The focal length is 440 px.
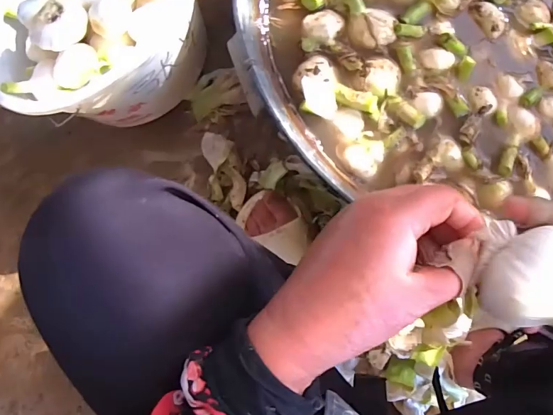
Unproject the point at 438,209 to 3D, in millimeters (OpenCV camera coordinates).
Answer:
(86, 0, 223)

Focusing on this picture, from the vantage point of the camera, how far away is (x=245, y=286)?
0.950 ft

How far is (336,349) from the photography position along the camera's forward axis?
0.664 ft

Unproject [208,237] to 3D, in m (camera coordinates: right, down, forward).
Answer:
(-0.042, 0.018, 0.270)

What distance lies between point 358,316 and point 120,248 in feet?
0.43

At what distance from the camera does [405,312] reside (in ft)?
0.68

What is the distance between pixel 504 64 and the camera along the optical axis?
1.619ft

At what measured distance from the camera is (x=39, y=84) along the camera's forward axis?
43.2 cm

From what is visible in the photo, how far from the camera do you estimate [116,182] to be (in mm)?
237

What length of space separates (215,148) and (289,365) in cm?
45.6

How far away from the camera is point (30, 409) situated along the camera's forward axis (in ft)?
2.12

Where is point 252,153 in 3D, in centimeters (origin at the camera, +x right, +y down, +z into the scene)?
(-3.7, -8.0, 64.2)

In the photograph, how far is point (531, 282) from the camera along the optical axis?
0.20 m

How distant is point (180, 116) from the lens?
0.65 metres
